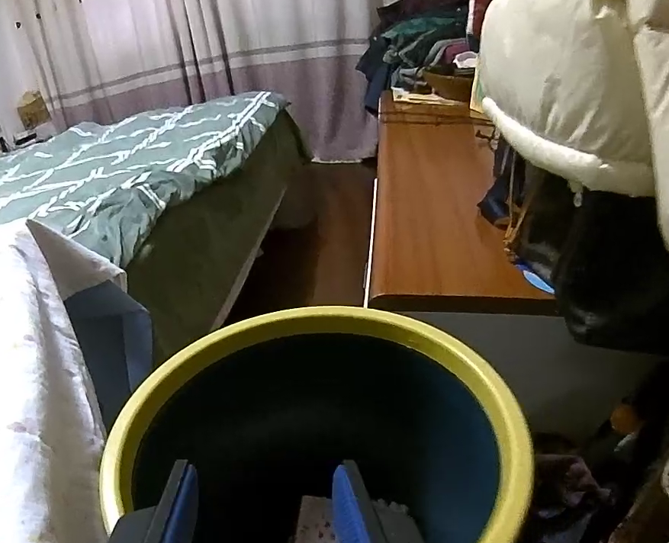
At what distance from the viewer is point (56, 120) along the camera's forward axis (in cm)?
286.9

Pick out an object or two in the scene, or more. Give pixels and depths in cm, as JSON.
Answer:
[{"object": "yellow-rimmed dark trash bin", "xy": [313, 333], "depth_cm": 32.7}, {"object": "wooden desk", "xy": [435, 226], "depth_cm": 73.3}, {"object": "green checked cover", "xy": [39, 196], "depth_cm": 122.4}]

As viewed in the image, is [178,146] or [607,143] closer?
[607,143]

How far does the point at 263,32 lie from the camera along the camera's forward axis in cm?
258.6

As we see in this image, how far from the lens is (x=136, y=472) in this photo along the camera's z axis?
9.02 inches

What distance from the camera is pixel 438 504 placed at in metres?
0.306

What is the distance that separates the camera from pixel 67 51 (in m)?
2.639

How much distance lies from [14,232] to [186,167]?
80.3 cm

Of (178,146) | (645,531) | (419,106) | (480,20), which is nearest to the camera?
(645,531)

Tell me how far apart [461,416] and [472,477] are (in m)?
0.040

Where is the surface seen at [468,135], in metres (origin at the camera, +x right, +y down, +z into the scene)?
(0.373, -0.382, 1.224)

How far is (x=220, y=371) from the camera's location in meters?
0.309

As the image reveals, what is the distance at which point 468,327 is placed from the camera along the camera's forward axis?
1.863 feet

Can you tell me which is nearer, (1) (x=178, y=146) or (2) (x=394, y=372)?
(2) (x=394, y=372)

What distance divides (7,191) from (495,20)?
1.695 meters

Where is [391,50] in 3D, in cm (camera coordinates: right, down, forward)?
(28.5, -100.7, 195.9)

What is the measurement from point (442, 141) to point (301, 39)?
71.90 inches

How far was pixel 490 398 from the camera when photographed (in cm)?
25.4
